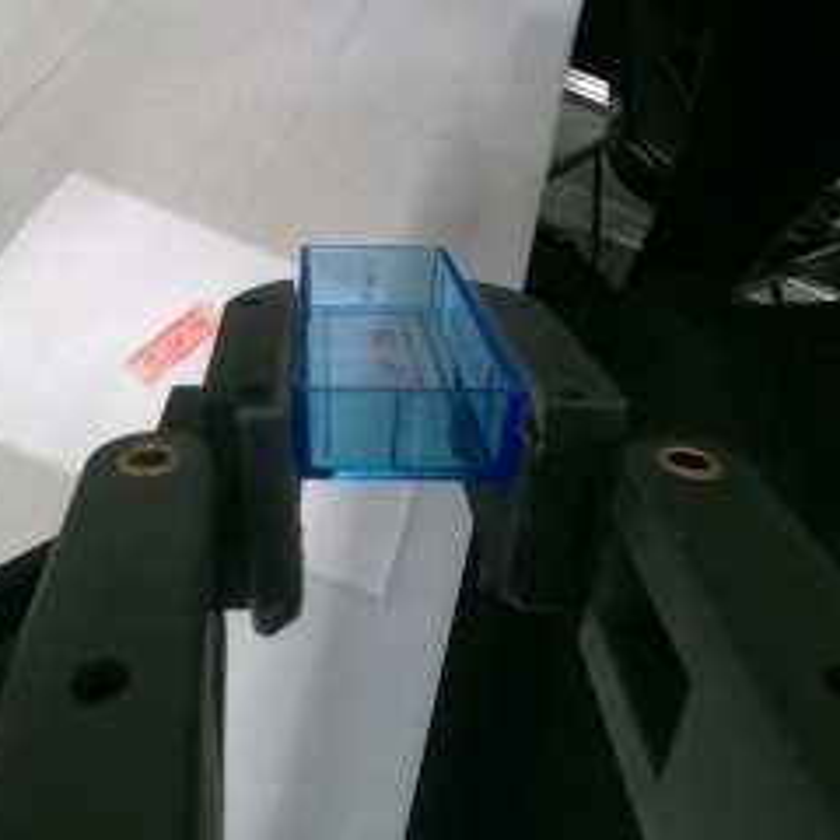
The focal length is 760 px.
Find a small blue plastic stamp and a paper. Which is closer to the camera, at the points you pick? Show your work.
Small blue plastic stamp: at (411, 393), depth ≈ 8.7 cm
Paper: at (110, 267), depth ≈ 24.9 cm
Depths: 8.7 < 24.9
Answer: small blue plastic stamp
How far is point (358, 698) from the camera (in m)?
0.198
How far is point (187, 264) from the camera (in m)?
0.258
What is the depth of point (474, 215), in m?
0.308
